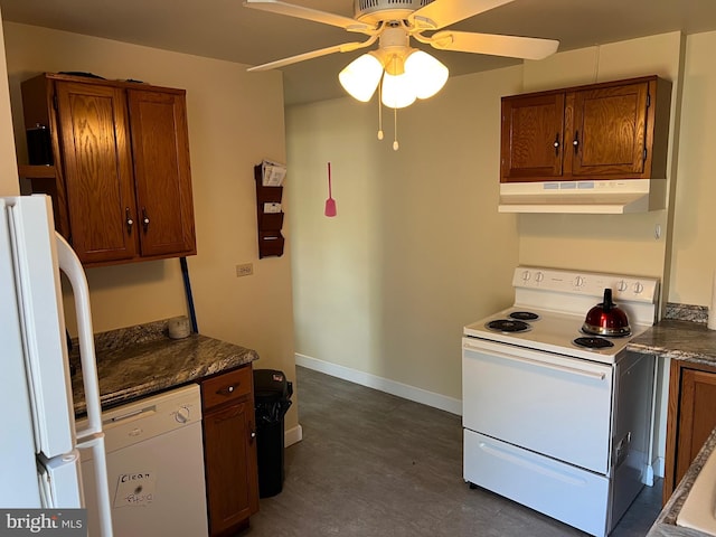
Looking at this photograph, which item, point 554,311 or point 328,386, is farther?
point 328,386

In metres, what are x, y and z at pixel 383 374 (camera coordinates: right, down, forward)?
(0.21, 0.89, 4.51)

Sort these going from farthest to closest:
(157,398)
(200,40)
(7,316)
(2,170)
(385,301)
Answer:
1. (385,301)
2. (200,40)
3. (157,398)
4. (2,170)
5. (7,316)

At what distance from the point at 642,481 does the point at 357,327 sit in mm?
2406

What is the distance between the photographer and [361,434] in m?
3.76

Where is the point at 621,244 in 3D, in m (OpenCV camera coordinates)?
(1.48, -0.13, 2.99)

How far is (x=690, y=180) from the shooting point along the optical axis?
2830mm

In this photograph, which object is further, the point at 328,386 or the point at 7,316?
the point at 328,386

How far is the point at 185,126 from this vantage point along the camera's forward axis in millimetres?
2578

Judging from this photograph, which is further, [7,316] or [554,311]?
[554,311]

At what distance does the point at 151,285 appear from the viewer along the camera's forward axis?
2826mm

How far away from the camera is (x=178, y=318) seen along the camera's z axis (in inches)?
114

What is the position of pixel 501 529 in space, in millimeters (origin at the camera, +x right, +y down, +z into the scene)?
(732, 1330, 2715)

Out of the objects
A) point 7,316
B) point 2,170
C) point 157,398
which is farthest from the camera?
point 157,398

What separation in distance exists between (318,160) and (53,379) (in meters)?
3.75

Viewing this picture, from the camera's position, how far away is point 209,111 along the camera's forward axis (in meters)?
3.00

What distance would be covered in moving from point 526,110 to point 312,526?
8.17 feet

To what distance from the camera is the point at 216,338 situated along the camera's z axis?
10.3ft

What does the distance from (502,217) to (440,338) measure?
41.7 inches

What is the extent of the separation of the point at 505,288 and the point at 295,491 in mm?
1874

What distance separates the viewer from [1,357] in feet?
3.52

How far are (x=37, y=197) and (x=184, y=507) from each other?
175 cm

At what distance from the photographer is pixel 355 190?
4.45 meters
